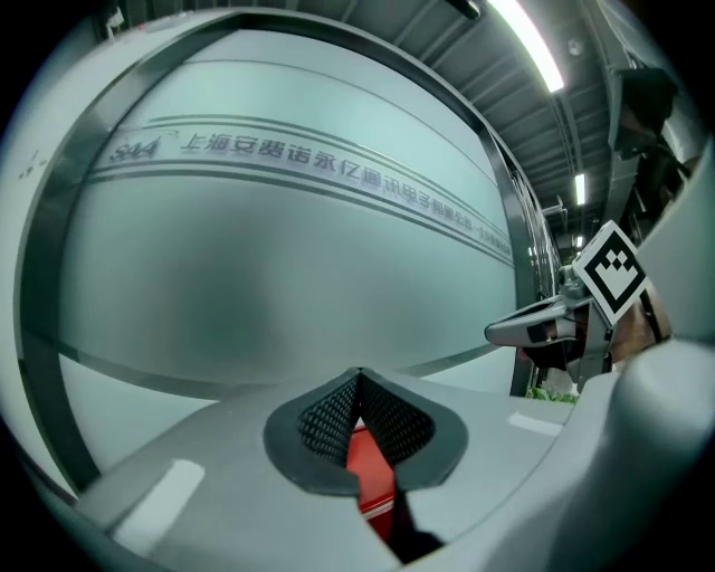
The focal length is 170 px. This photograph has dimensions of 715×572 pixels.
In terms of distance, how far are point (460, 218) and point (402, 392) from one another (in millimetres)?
731

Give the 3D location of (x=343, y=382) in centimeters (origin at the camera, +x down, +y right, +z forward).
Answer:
(5.6, -0.8, 8.9)

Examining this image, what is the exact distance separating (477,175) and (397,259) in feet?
2.95

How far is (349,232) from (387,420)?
358 millimetres

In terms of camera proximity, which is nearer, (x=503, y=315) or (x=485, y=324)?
(x=485, y=324)

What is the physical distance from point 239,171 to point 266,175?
61 millimetres

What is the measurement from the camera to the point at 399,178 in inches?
18.33

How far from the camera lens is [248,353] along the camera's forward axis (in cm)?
26.8

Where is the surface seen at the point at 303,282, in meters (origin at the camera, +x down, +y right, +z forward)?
(-0.007, -0.107, 0.324)

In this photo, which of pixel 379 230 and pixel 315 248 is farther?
pixel 379 230

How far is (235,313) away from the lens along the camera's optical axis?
266 millimetres

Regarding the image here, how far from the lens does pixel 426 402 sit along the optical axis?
0.06m

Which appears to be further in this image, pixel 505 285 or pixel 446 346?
pixel 505 285

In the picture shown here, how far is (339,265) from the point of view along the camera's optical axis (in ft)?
1.17

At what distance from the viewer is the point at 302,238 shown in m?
0.33

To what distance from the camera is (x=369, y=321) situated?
37.8cm

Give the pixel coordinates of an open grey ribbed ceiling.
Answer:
(426, 34)

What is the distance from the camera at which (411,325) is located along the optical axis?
16.92 inches
